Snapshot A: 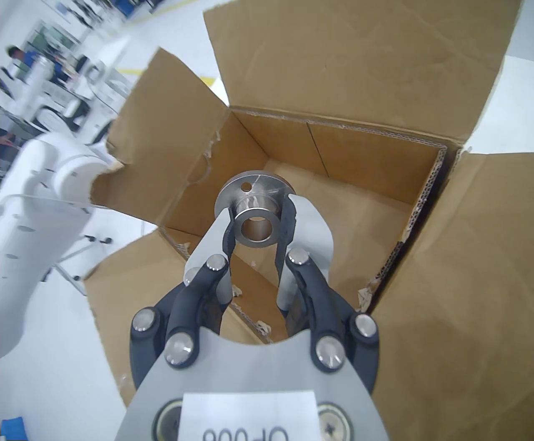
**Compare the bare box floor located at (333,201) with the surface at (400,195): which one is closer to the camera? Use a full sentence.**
The bare box floor located at (333,201) and the surface at (400,195) differ in depth, and the closer of them is the surface at (400,195).

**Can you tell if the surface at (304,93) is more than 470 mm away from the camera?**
No.

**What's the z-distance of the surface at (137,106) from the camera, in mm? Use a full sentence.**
The distance from the camera to the surface at (137,106) is 255 mm.

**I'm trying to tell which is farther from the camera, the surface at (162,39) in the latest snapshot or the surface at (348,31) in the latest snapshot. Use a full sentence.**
Comparing how far the surface at (162,39) in the latest snapshot and the surface at (348,31) in the latest snapshot are from the camera, the farther is the surface at (162,39) in the latest snapshot.

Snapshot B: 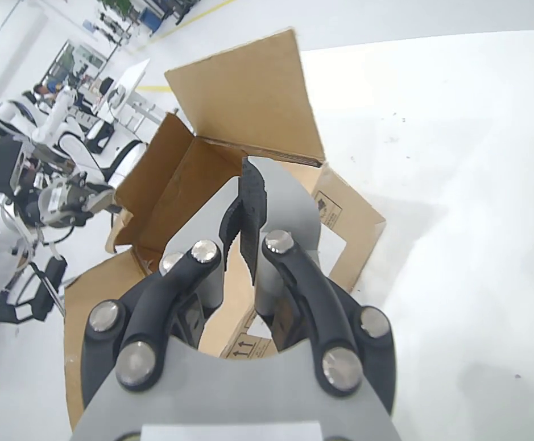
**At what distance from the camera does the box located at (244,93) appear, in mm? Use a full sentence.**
The photo places the box located at (244,93) at a depth of 276 mm.

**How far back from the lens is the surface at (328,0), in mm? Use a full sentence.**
Along the camera's viewing axis, the surface at (328,0) is 1749 mm out.

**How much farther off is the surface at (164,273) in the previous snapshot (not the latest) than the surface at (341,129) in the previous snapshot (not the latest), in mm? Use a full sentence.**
The additional distance from the camera to the surface at (164,273) in the previous snapshot (not the latest), beyond the surface at (341,129) in the previous snapshot (not the latest), is 44 mm.

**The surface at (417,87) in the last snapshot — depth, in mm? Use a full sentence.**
The scene depth at the surface at (417,87) in the last snapshot is 401 mm.

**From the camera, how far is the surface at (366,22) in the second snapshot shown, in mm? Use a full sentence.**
Along the camera's viewing axis, the surface at (366,22) in the second snapshot shown is 1428 mm out.

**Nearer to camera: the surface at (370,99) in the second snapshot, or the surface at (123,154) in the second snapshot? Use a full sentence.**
Of the surface at (370,99) in the second snapshot and the surface at (123,154) in the second snapshot, the lower depth value goes to the surface at (370,99) in the second snapshot.

